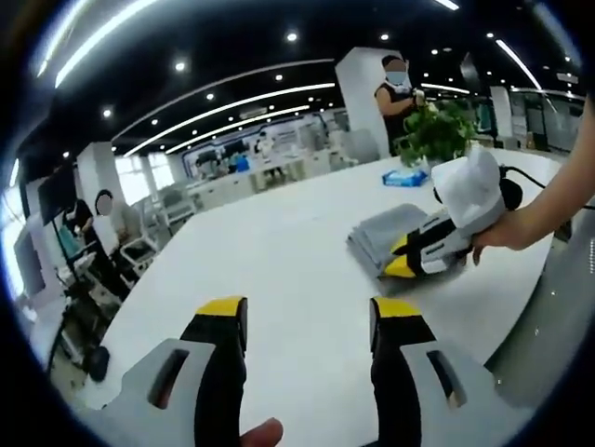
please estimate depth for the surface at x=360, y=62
276.5 centimetres
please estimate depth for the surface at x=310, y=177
283.8 centimetres
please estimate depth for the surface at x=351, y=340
20.7 centimetres
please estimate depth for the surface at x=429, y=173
72.9 centimetres
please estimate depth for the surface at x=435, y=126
57.6 centimetres
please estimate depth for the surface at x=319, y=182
104.4 centimetres
